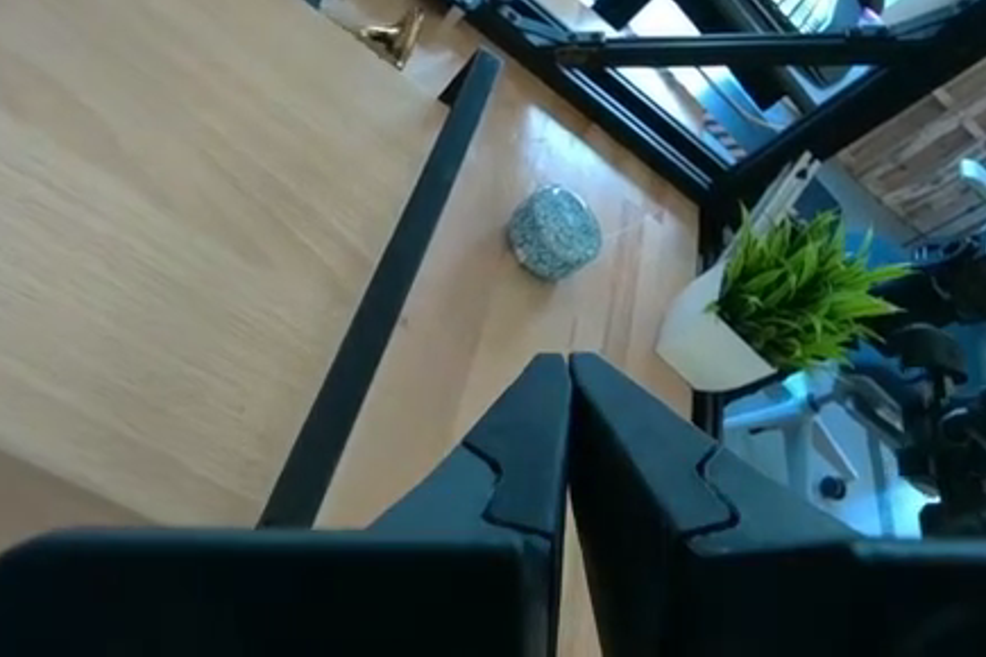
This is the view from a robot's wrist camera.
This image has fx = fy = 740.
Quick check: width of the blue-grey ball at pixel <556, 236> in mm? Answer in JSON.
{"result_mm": 63}
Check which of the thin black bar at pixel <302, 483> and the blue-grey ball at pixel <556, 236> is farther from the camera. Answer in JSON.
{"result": "blue-grey ball"}
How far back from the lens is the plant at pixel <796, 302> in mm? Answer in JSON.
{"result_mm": 480}
